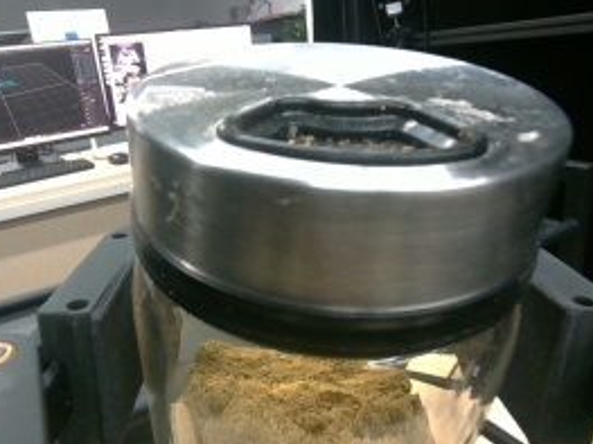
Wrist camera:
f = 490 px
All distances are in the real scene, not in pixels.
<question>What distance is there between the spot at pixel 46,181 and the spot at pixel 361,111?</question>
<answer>It comes to 159.0 cm.</answer>
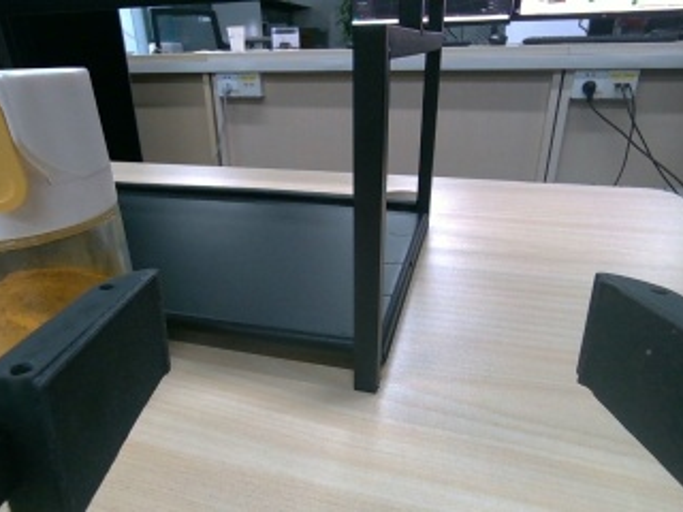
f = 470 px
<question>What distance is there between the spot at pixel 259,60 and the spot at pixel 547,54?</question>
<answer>It comes to 83.4 cm.</answer>
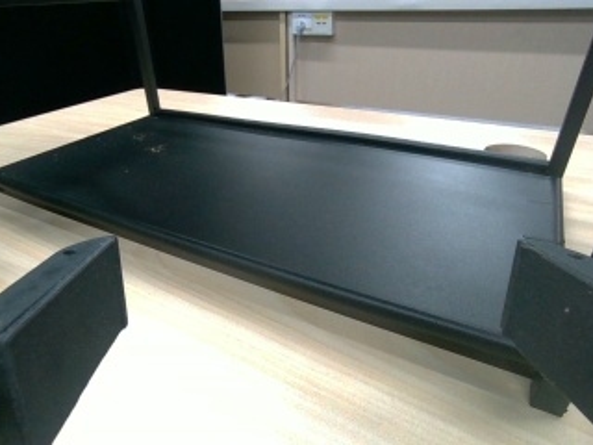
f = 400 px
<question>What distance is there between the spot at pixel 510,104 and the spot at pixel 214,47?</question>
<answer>It comes to 100.2 cm.</answer>
